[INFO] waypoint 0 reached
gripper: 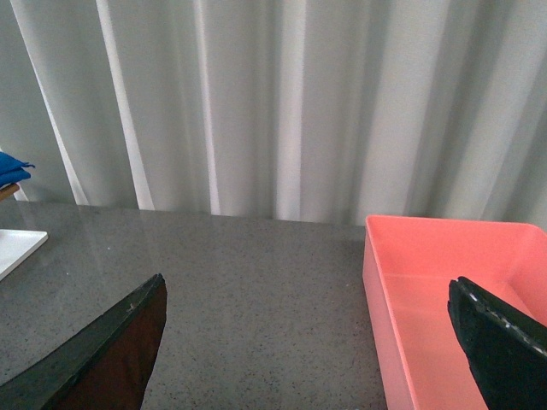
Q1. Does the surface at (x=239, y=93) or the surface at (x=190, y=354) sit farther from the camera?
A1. The surface at (x=239, y=93).

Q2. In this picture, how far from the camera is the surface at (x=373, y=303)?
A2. 17.1 in.

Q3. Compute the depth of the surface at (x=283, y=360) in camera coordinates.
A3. 16.2 in.

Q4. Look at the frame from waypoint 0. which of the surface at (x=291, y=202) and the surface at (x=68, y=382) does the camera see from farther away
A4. The surface at (x=291, y=202).

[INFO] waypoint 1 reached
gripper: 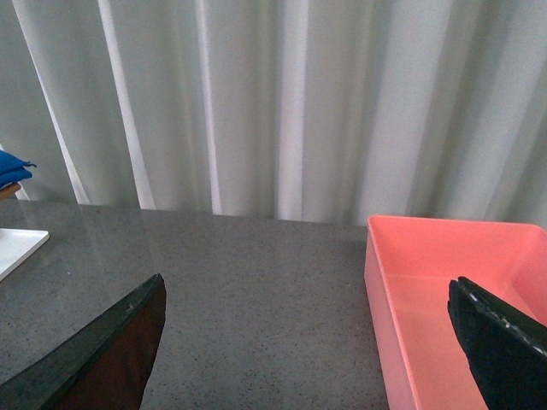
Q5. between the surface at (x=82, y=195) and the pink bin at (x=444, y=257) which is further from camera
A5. The surface at (x=82, y=195).

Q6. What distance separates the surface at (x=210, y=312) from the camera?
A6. 18.8 in.

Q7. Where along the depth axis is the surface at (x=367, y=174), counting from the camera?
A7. 25.7 in.

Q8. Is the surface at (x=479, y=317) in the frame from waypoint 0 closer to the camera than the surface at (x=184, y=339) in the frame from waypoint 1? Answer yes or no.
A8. Yes.

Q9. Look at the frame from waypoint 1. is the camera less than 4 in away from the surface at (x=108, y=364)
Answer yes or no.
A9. Yes.

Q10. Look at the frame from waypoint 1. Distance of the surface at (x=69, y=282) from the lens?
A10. 20.9 in.

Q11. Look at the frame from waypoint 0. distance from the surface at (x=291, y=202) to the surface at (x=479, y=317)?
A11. 23.3 in.

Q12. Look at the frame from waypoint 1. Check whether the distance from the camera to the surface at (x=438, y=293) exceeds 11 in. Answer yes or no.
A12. Yes.

